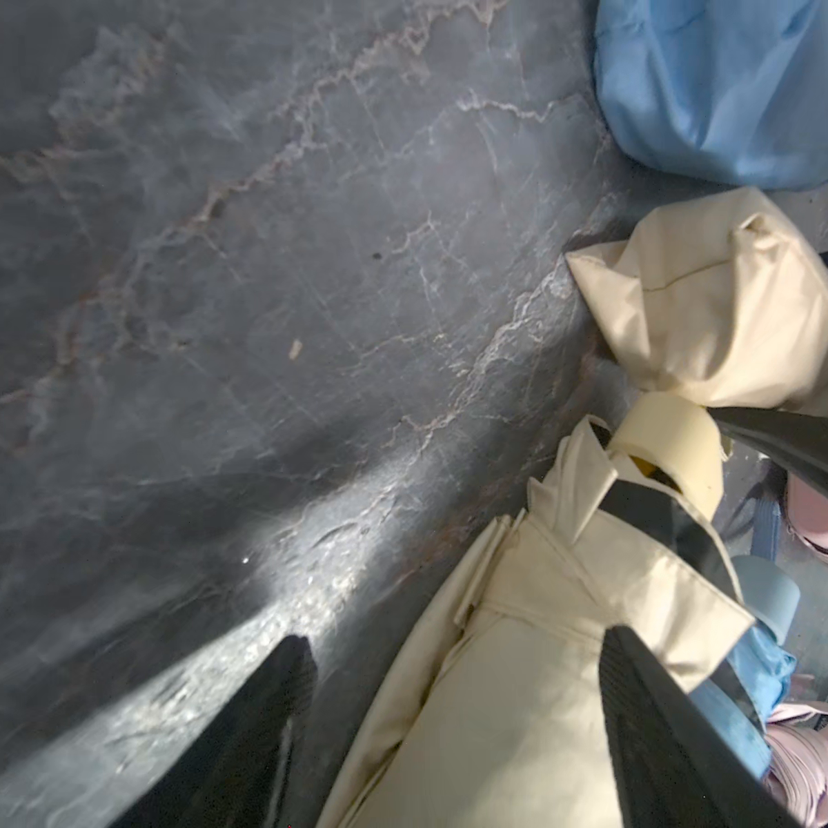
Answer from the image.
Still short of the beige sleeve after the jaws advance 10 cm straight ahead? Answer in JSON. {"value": false}
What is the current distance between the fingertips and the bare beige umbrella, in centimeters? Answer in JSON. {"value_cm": 3.1}
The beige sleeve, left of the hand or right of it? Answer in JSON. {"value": "right"}
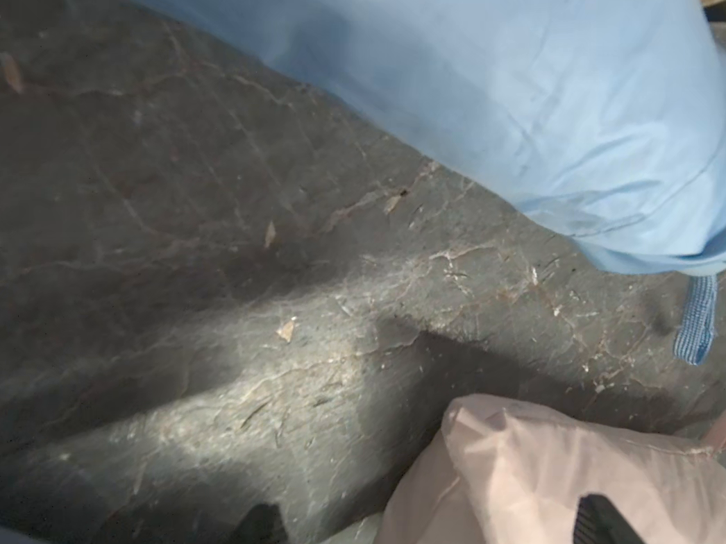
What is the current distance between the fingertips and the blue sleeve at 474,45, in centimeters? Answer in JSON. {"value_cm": 8.8}
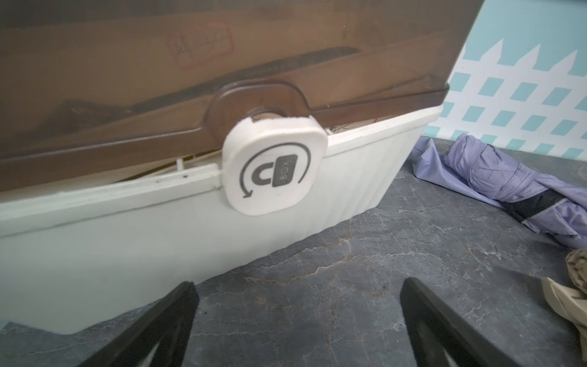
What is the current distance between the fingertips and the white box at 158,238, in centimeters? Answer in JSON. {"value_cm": 7.6}
